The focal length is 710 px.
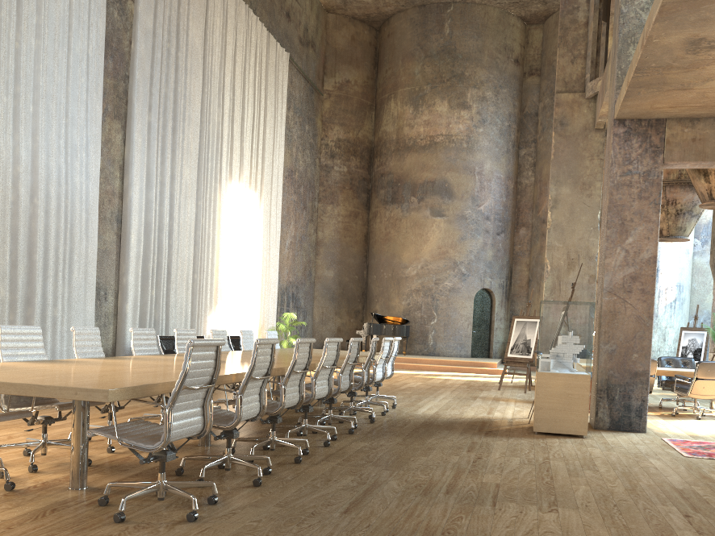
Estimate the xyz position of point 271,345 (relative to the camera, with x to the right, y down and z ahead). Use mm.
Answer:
(-627, 564, 5138)

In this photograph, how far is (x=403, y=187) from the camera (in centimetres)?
2361

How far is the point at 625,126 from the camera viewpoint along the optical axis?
8.99 m

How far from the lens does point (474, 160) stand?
2321cm

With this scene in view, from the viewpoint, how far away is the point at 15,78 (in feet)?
32.9

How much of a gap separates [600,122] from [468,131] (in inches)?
320

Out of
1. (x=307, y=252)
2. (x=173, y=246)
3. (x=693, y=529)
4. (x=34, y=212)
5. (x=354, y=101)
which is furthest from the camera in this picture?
(x=354, y=101)

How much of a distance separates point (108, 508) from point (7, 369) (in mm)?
1131

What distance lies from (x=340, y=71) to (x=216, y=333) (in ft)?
58.2

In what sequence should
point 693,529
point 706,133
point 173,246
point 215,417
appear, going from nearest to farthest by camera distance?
point 693,529, point 215,417, point 706,133, point 173,246

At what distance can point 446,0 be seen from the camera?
23481mm

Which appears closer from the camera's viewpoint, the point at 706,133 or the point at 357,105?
the point at 706,133

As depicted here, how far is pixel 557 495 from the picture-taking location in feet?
16.1

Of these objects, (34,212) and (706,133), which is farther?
(34,212)

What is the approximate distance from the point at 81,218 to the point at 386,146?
1445 centimetres

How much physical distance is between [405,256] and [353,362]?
15.6 meters

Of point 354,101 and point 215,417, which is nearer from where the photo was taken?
point 215,417

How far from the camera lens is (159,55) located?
538 inches

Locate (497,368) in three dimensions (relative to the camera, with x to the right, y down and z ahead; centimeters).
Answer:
(397, 285, 1989)

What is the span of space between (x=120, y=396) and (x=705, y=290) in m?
22.8

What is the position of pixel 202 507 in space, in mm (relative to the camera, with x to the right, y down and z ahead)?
(-933, 1439, 4136)

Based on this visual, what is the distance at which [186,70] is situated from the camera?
14777mm

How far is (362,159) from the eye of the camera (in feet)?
82.7
